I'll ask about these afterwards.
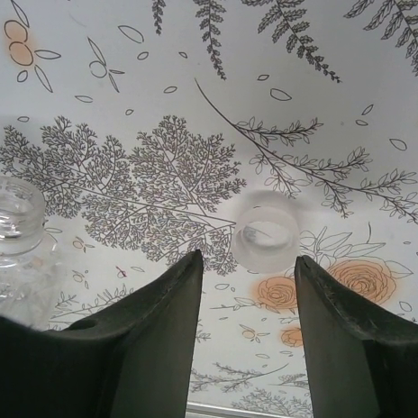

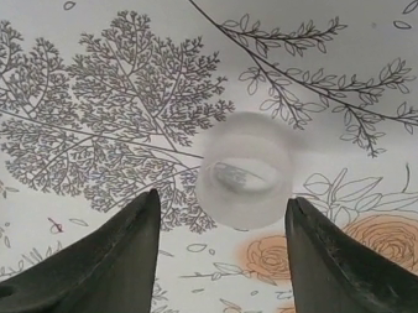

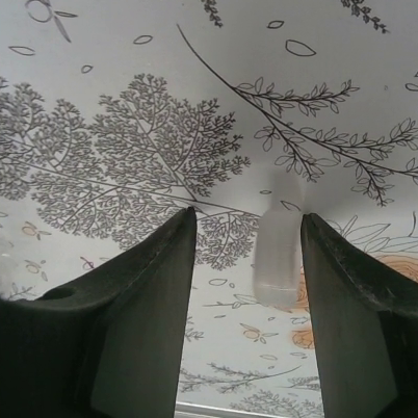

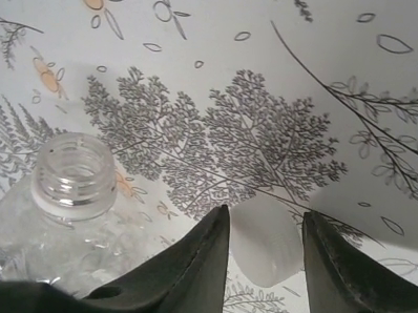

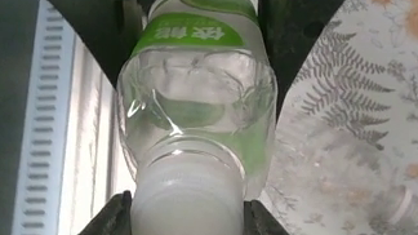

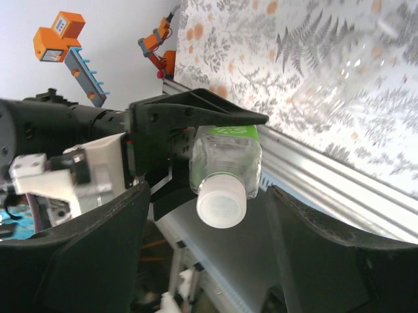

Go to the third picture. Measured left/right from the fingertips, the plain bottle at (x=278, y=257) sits 0.4 in right.
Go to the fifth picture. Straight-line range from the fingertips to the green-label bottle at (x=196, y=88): 1.6 in.
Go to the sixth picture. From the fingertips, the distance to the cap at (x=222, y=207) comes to 0.8 in.
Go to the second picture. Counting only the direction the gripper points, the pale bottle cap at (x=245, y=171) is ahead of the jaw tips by 0.8 in.
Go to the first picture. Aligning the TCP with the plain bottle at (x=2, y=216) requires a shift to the left.
